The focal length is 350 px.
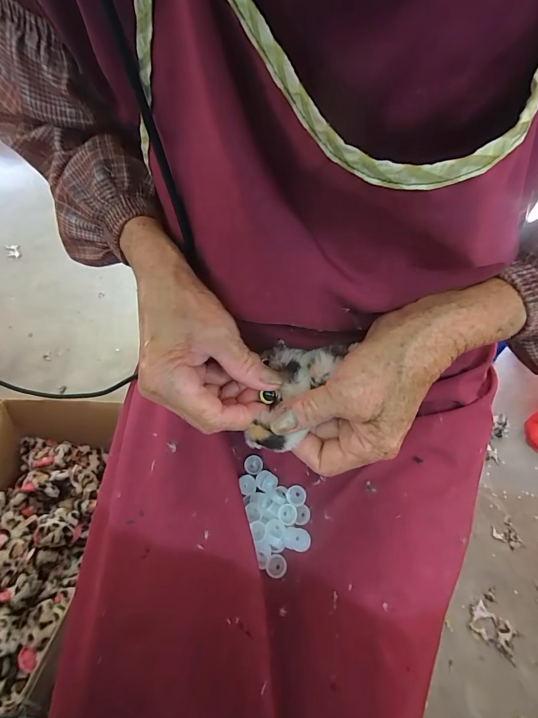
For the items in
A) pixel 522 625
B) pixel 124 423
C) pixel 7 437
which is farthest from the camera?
pixel 7 437

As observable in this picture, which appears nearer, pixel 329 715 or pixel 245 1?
pixel 245 1

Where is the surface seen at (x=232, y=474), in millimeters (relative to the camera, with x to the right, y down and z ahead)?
(-29, 93, 282)

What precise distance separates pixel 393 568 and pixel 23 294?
155.3 centimetres

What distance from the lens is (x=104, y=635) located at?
24.3cm

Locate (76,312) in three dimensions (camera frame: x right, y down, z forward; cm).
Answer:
(-70.4, -17.1, 127.6)

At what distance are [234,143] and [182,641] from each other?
0.311m

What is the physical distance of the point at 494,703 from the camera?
64.8 centimetres

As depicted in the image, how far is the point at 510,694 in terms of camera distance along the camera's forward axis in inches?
25.59

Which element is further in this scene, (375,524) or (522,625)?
(522,625)

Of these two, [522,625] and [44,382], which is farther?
[44,382]

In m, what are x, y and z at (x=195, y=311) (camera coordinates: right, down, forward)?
(-0.046, -0.030, 0.219)

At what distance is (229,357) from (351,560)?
0.568 feet

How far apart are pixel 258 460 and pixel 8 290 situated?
1487 millimetres

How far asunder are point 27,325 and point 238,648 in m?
1.360

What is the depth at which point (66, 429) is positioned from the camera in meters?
0.863

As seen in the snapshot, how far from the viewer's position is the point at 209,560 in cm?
26.5

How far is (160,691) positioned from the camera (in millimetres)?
230

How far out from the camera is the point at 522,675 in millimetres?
660

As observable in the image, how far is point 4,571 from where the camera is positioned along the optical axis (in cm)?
65.5

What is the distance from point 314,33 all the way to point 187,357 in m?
0.163

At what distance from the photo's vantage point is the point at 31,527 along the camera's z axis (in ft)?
2.390

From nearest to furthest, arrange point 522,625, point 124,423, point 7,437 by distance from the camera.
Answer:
point 124,423, point 522,625, point 7,437
